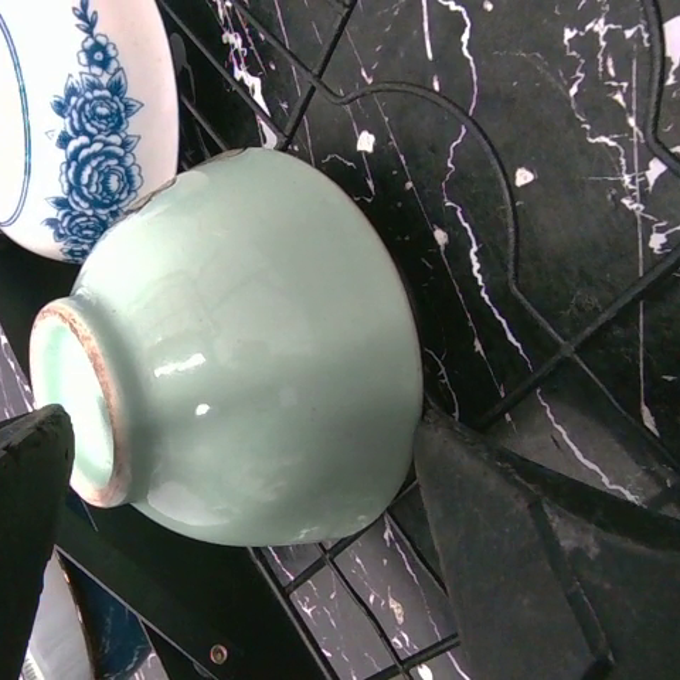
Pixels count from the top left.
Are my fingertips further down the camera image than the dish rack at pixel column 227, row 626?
No
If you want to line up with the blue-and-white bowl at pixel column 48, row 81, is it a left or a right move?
Left
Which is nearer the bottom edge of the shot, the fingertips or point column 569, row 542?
Point column 569, row 542
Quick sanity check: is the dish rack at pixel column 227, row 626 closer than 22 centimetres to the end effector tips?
Yes
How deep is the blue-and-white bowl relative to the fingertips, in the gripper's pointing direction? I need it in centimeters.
Around 9.7 centimetres
